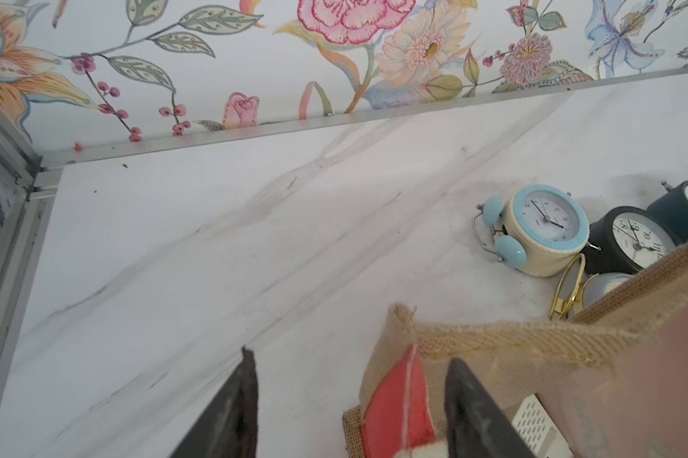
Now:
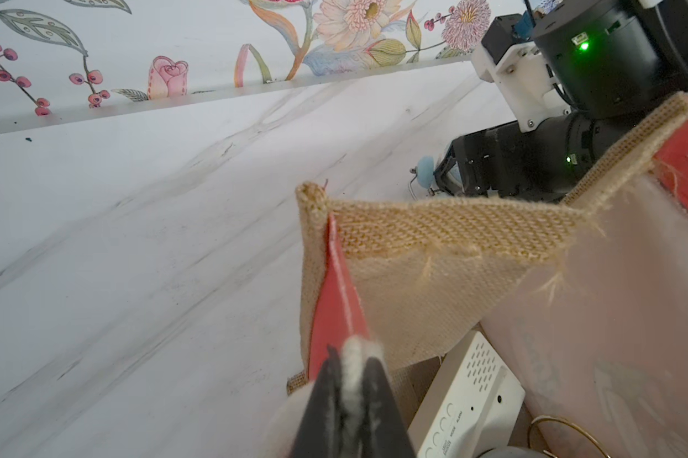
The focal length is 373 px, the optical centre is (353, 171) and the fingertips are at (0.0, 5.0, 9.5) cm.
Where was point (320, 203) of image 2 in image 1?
[409, 326]
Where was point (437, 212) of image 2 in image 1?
[507, 331]
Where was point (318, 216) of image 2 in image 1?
[406, 336]
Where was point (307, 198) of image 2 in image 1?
[398, 320]
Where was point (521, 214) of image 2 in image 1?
[581, 335]
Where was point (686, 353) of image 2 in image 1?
out of view
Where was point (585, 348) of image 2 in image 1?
[639, 428]
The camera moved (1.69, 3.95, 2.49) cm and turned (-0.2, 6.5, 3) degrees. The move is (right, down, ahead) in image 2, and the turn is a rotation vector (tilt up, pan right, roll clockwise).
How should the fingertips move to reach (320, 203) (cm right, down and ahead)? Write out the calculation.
Same point in image 1: (409, 326)
Lens distortion: small, but non-square pixels can throw off triangulation
Depth ≈ 9.9 cm
Right of the camera = (x − centre x) × depth / focal length = (320 − 353) × 9.9 / 373 = -0.9 cm
Down from the camera = (y − centre y) × depth / focal length = (203 − 171) × 9.9 / 373 = 0.8 cm
From the fingertips = (right, down, depth) − fingertips = (-0.9, 0.8, 9.9) − (0.0, 5.0, 9.5) = (-0.9, -4.2, 0.4) cm
Would closing now pinch that exact spot? no
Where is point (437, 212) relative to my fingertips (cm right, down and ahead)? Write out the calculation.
Same point in image 1: (507, 331)
Lens distortion: small, but non-square pixels can throw off triangulation
Depth ≈ 10.7 cm
Right of the camera = (x − centre x) × depth / focal length = (437 − 353) × 10.7 / 373 = 2.4 cm
Down from the camera = (y − centre y) × depth / focal length = (212 − 171) × 10.7 / 373 = 1.2 cm
From the fingertips = (right, down, depth) − fingertips = (2.4, 1.2, 10.7) − (0.0, 5.0, 9.5) = (2.4, -3.8, 1.2) cm
Would closing now pinch that exact spot? no
